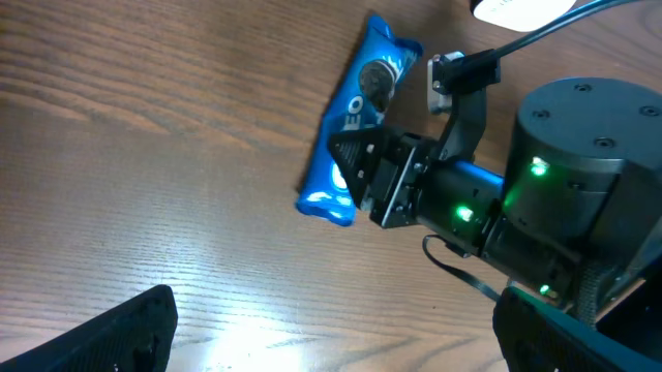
Prompt: How far must the jaws travel forward to reach the level of the blue packet? In inches, please. A rough figure will do.
Response: About 10 inches, forward only.

Prompt: How should I move — left/right, up/down — so the gripper aims at the blue packet? In inches, please. A rough figure will do.
Response: The offset is 2 inches right and 2 inches up.

